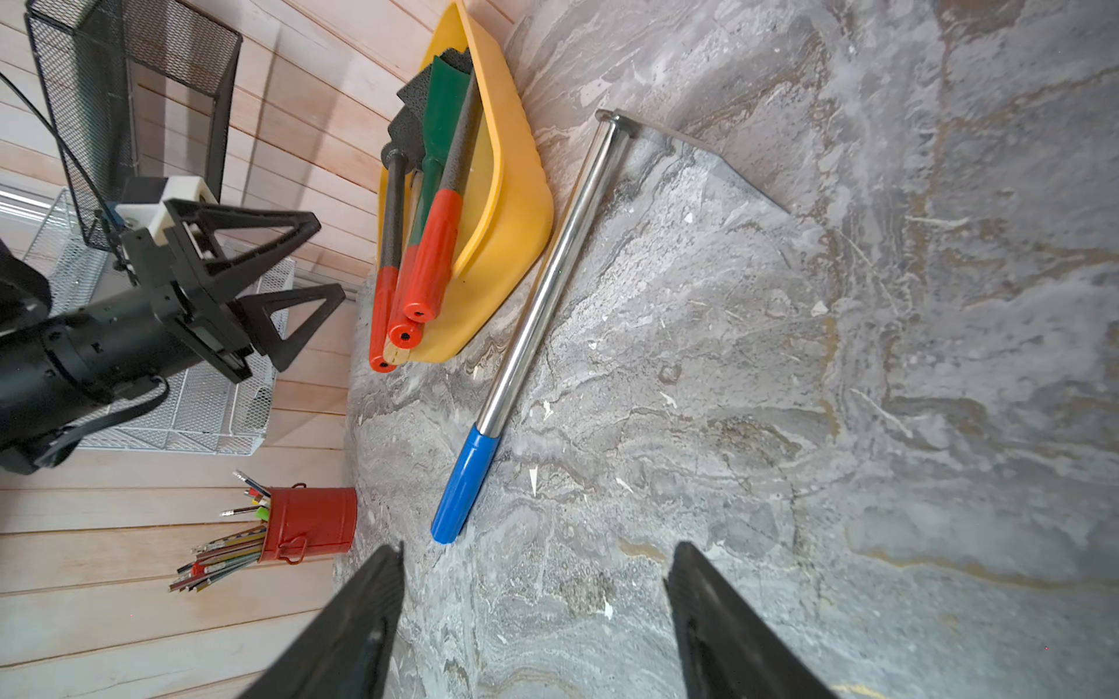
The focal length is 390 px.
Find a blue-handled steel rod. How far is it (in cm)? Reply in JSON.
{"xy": [619, 127], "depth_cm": 26.4}
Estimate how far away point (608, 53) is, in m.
0.324
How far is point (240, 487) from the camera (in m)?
0.681
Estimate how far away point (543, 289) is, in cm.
29.9
